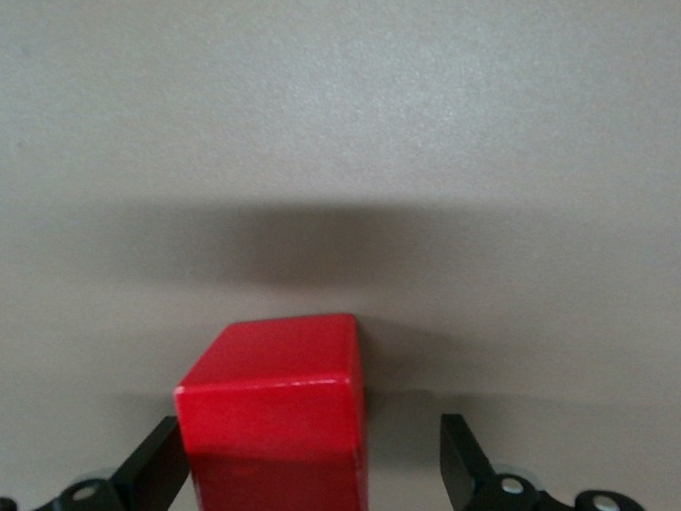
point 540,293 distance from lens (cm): 15
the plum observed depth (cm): no plum in view
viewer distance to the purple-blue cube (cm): no purple-blue cube in view
